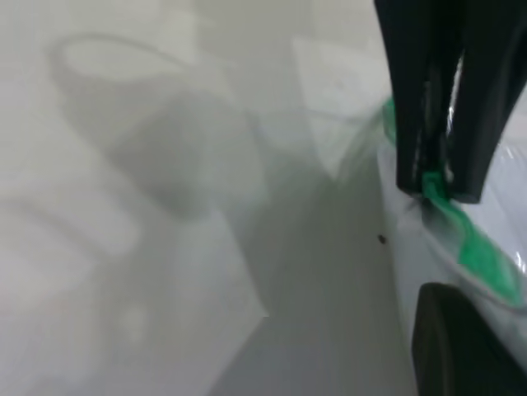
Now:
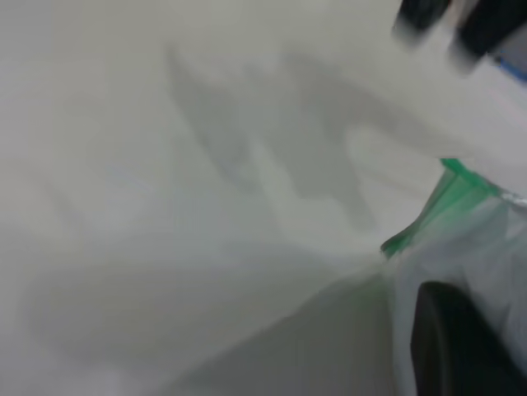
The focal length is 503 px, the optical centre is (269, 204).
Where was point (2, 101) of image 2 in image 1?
out of view
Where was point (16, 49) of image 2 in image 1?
out of view
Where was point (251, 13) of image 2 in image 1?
out of view
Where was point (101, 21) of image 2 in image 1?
out of view
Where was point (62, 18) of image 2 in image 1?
out of view
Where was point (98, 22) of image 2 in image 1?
out of view
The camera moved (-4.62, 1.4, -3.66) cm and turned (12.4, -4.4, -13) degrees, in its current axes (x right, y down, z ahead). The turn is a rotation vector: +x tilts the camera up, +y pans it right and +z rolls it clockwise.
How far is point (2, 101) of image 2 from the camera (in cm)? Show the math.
Same point in image 1: out of view, so can't triangulate
Estimated depth ≈ 22.3 cm
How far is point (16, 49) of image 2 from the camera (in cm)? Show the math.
Same point in image 1: out of view, so can't triangulate
Estimated depth ≈ 24.2 cm
